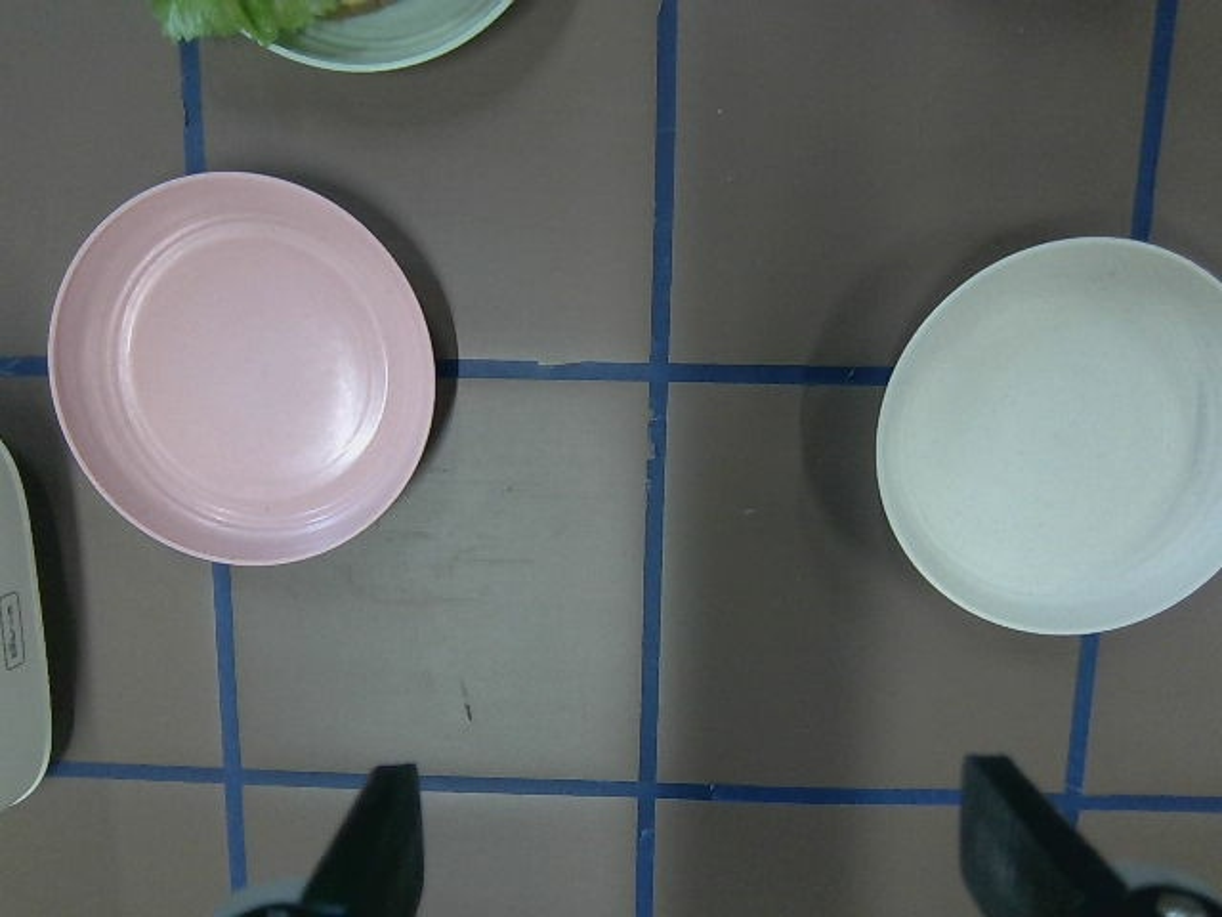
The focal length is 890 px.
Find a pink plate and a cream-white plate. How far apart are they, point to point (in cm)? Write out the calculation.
Pink plate: pixel (241, 367), depth ≈ 48.4 cm
Cream-white plate: pixel (1058, 434), depth ≈ 46.9 cm
Gap in the image plane ≈ 43.7 cm
Depth gap = 48.4 - 46.9 = 1.5 cm
Straight-line distance = √(gap in the image plane² + depth gap²) = √(43.7² + 1.5²) = 43.7 cm
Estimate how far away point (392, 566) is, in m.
0.51
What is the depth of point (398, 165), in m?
0.46
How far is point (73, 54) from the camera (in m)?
0.45
